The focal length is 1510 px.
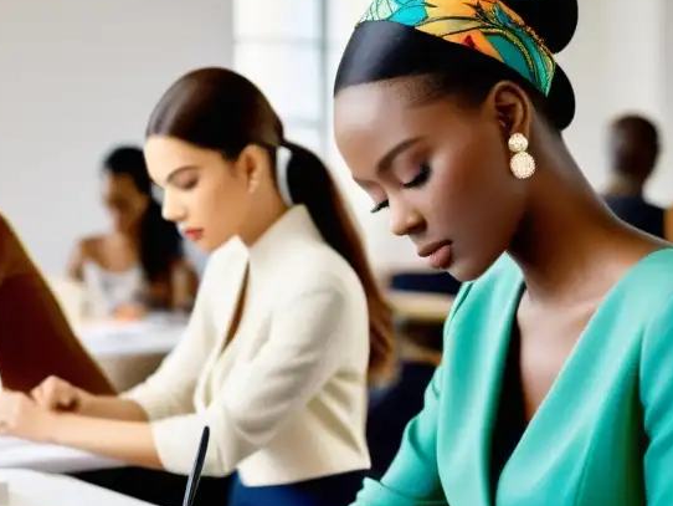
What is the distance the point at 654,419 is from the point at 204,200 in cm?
121

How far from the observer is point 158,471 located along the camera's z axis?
254 centimetres

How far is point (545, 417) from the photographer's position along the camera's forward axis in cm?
127

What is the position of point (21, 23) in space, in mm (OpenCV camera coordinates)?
(-1355, -987, 6650)

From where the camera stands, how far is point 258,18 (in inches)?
302

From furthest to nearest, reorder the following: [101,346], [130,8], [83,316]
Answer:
[130,8]
[83,316]
[101,346]

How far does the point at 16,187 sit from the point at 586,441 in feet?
18.6

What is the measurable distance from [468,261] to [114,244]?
5419mm

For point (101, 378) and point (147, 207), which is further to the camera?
point (147, 207)

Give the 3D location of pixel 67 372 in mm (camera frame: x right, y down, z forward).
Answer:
(-531, 236, 3001)

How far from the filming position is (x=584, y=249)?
1312 mm

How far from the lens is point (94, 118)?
268 inches

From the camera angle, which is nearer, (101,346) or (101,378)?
(101,378)

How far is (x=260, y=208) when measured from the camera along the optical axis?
237cm

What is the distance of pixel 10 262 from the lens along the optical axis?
304cm

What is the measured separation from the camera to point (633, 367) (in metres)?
1.21

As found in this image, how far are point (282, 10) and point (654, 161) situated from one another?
2.67m

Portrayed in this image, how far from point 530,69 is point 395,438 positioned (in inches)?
70.3

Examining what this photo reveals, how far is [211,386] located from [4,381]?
75 cm

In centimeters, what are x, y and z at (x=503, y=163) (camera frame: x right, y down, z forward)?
(14, -7, 125)

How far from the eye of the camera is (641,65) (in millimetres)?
7967

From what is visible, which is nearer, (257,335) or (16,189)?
(257,335)

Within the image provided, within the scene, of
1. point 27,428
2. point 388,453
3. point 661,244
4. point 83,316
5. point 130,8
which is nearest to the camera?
point 661,244
